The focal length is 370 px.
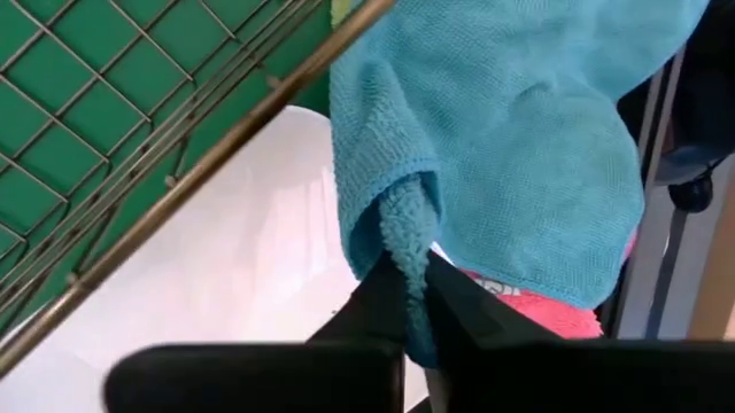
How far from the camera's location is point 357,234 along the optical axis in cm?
10.1

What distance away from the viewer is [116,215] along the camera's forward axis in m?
0.19

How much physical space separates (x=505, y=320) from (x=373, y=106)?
2.92 inches

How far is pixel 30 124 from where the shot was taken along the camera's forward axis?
0.555 feet

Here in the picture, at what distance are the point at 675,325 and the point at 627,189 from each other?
0.21 meters

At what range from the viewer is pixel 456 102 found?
0.551 feet

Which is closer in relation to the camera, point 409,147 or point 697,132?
point 409,147

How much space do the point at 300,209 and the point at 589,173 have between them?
5.97 inches

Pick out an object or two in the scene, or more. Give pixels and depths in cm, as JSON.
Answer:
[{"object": "white basket", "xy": [231, 275], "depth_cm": 21.0}, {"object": "blue towel", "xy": [505, 138], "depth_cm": 18.3}]

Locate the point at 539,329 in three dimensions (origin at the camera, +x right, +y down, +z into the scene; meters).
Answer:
(0.029, 0.020, 0.061)

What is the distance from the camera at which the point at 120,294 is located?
19.8cm

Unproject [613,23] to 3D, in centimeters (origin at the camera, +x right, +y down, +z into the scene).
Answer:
(13.6, -10.0, 20.1)

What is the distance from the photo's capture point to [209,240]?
201 millimetres

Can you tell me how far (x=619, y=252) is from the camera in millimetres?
184

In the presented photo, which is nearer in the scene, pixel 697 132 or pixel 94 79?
pixel 94 79

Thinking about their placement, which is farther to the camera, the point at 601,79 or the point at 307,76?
the point at 601,79

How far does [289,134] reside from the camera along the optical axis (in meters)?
0.19

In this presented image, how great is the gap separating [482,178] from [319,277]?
110 mm
